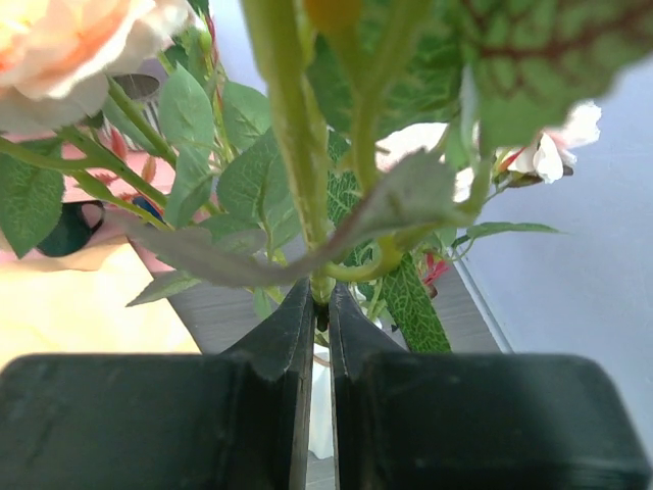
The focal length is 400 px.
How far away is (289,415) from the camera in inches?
2.83

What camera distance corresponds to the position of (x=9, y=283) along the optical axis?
1.841ft

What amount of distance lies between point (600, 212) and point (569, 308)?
12.4 centimetres

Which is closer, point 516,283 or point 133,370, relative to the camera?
point 133,370

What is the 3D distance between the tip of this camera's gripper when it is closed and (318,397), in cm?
22.0

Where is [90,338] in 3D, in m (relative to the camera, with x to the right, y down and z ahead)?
(-0.325, 0.128, 0.542)

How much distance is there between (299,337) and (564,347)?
518mm

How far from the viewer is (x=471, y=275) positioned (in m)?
0.66

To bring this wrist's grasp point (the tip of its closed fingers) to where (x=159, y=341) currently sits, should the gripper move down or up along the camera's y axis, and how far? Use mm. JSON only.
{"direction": "down", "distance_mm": 114}

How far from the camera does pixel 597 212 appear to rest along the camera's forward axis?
1.430 ft

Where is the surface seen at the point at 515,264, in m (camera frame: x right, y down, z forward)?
(0.273, 0.030, 0.579)

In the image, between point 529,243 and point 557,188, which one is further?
point 529,243

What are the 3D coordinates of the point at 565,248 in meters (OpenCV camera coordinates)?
(0.290, 0.005, 0.484)

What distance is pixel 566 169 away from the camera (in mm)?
224

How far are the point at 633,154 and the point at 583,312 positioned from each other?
185mm

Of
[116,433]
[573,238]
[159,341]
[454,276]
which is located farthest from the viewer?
[454,276]

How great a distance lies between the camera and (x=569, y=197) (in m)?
0.47

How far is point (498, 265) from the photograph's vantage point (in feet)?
2.03

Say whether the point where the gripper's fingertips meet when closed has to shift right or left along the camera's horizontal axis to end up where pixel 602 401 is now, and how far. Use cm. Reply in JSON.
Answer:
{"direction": "right", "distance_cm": 2.5}

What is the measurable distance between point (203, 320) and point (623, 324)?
52.1cm

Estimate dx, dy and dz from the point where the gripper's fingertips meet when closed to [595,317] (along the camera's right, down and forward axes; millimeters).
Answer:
(305, 65, 298)

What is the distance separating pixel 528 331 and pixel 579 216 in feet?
0.61

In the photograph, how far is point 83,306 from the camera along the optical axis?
21.69 inches

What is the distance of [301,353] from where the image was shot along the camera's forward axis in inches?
3.71

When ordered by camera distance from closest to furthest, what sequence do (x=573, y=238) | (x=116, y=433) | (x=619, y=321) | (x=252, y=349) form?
(x=116, y=433) → (x=252, y=349) → (x=619, y=321) → (x=573, y=238)

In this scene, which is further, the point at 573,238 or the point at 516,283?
the point at 516,283

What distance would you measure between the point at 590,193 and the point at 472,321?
0.805ft
